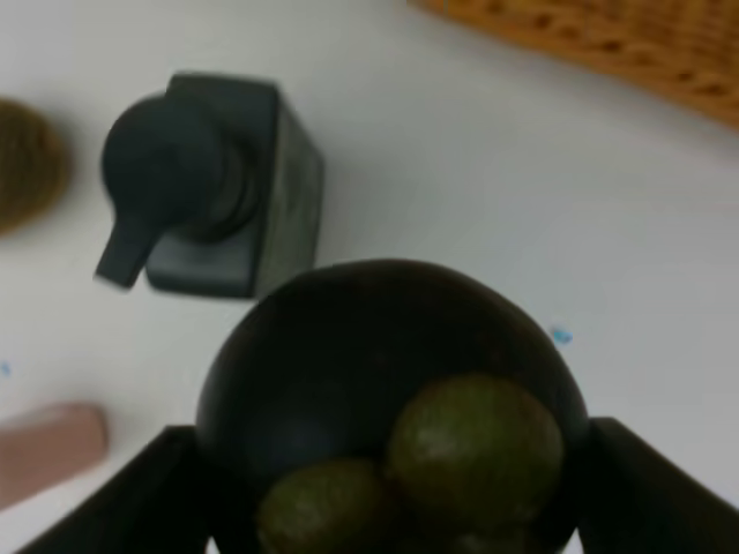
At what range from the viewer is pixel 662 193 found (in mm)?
305

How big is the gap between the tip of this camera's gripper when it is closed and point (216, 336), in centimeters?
20.2

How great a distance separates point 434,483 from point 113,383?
25.3 cm

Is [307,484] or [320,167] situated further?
[320,167]

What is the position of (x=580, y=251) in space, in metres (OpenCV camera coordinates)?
(0.090, -0.012, 0.306)

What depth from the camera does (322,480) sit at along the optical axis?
0.295ft

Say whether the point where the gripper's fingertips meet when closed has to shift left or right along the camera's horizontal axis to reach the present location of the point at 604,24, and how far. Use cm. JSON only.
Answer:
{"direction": "right", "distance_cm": 7.5}

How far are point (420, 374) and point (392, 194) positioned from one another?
0.217 meters

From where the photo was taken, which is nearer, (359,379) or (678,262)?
(359,379)

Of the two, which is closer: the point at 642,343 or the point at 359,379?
the point at 359,379

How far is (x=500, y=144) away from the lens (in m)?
0.307

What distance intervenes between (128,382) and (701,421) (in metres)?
0.248

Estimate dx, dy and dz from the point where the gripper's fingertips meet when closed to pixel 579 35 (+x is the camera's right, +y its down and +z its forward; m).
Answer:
(0.066, -0.111, 0.116)

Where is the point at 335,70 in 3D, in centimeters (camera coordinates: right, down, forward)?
(-1.6, -9.1, 30.9)

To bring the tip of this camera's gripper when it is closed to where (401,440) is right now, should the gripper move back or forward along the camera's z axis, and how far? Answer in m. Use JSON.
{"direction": "back", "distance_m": 0.028}

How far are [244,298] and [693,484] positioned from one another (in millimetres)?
156

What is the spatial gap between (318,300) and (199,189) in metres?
0.078

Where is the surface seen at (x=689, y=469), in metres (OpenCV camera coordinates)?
(0.043, 0.026, 0.096)

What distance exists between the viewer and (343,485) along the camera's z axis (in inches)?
3.52

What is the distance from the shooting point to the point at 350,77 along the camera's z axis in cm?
30.9

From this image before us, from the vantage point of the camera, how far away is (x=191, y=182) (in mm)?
172

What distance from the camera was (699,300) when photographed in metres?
0.304

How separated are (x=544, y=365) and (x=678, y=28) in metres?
0.243

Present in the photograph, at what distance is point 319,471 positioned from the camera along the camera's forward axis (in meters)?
0.091

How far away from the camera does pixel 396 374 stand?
9.7 centimetres
